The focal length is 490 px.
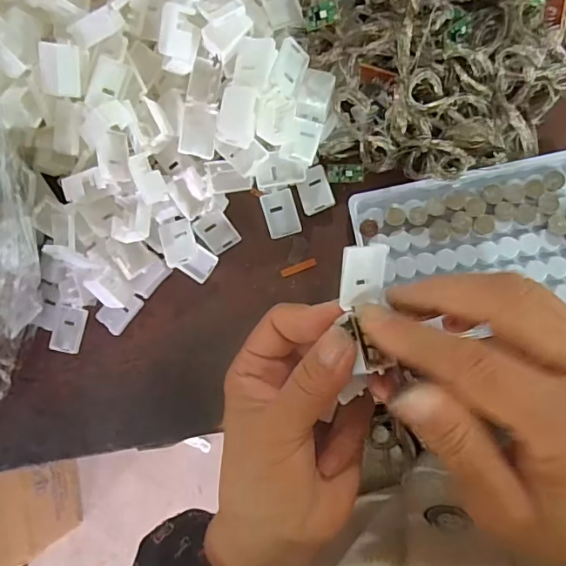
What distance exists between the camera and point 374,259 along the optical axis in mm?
203

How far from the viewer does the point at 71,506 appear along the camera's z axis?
993 millimetres

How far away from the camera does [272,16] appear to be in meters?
0.265

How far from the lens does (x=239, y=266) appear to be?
30.4 centimetres

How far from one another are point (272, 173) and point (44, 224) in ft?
0.454

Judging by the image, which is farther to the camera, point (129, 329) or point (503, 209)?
point (129, 329)

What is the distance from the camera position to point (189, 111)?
26.8 centimetres

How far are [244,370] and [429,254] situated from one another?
0.127m

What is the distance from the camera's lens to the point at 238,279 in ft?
0.996

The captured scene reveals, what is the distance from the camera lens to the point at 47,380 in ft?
1.020

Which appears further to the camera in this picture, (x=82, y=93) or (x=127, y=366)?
(x=127, y=366)

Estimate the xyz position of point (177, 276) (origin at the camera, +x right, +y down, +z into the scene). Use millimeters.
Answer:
(-66, -4, 306)

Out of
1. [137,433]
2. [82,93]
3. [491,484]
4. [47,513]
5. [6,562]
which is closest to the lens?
[491,484]

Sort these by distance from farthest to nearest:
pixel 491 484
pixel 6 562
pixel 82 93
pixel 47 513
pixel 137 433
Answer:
pixel 47 513 → pixel 6 562 → pixel 137 433 → pixel 82 93 → pixel 491 484

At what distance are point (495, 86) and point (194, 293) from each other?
20.8 cm

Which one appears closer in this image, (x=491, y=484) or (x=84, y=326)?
(x=491, y=484)

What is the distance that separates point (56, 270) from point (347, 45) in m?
0.214

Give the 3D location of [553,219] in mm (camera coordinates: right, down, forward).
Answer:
(150, -35, 270)

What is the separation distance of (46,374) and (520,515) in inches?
10.72

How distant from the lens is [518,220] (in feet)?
0.895

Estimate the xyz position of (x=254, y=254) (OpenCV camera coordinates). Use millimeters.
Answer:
(-17, -18, 303)

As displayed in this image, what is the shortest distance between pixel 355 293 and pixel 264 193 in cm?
11.8

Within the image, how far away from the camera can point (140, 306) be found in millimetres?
308
